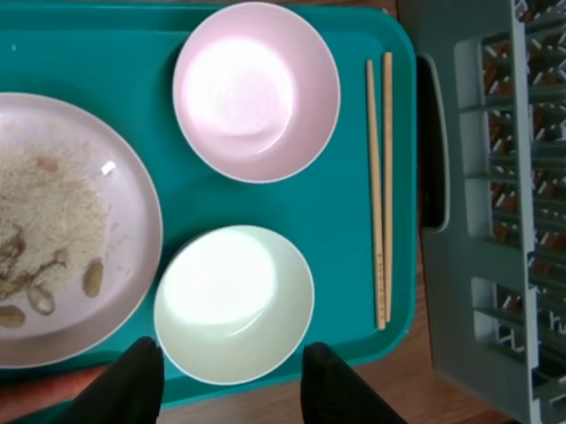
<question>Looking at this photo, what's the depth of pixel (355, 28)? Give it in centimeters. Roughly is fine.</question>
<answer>The depth is 36 centimeters.</answer>
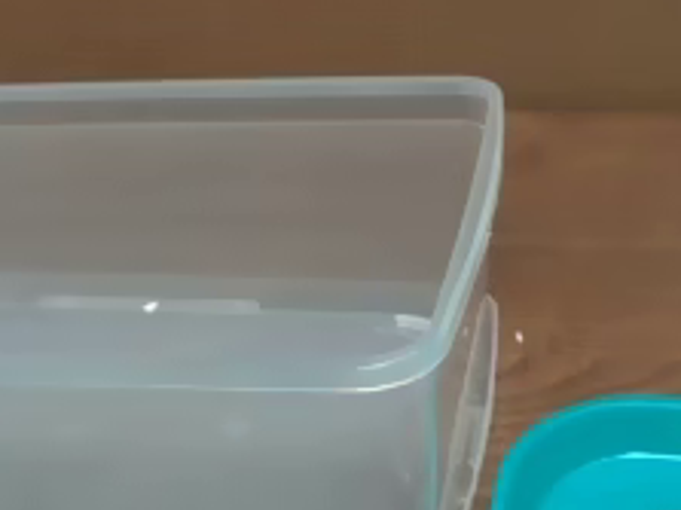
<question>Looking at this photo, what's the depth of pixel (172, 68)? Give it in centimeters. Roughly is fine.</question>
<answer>The depth is 68 centimeters.</answer>
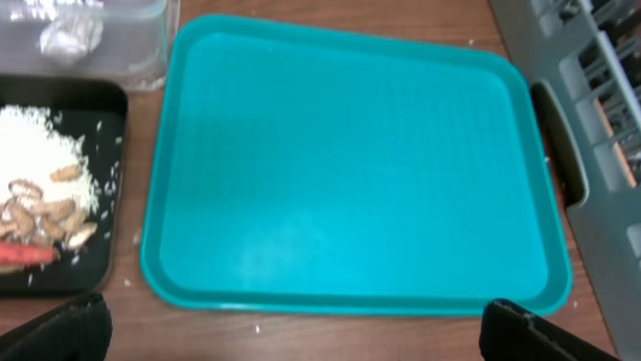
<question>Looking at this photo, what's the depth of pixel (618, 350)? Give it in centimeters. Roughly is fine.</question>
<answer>The depth is 40 centimeters.</answer>
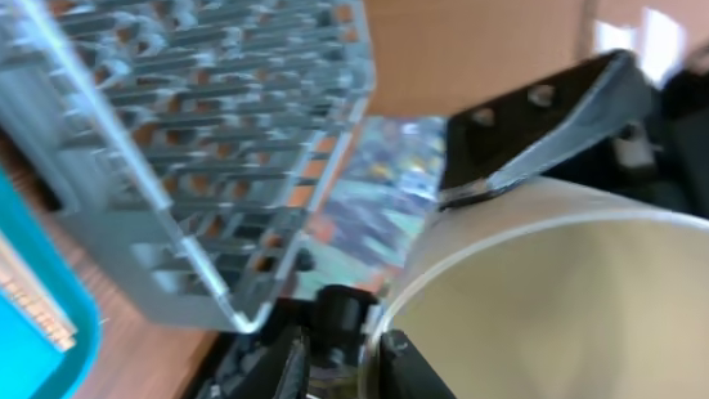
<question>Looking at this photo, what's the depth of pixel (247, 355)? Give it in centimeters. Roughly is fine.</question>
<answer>The depth is 48 centimeters.</answer>
